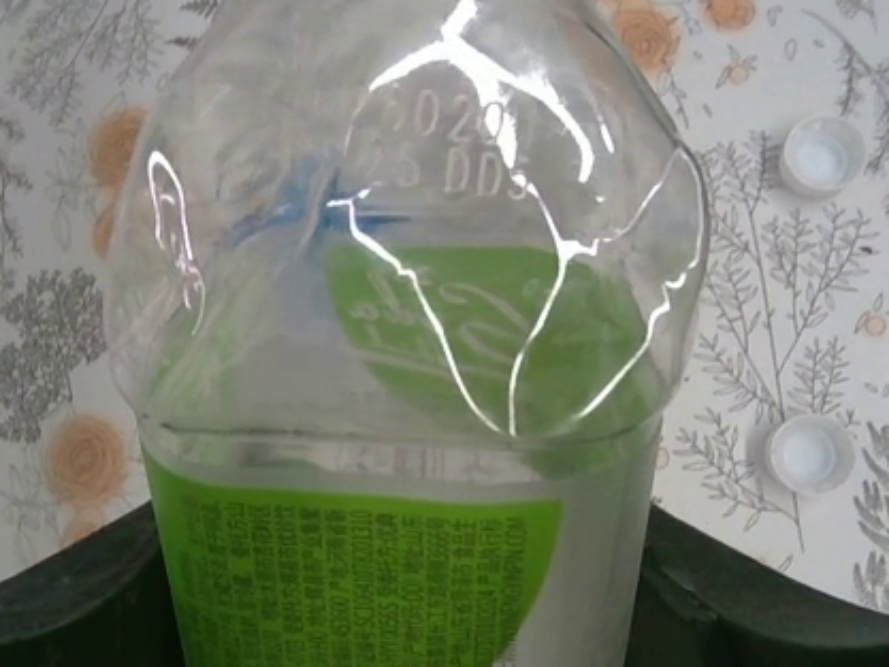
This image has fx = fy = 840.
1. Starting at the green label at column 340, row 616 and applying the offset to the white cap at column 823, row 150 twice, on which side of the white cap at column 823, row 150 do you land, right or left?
right
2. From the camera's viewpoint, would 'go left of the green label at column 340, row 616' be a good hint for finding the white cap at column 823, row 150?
no
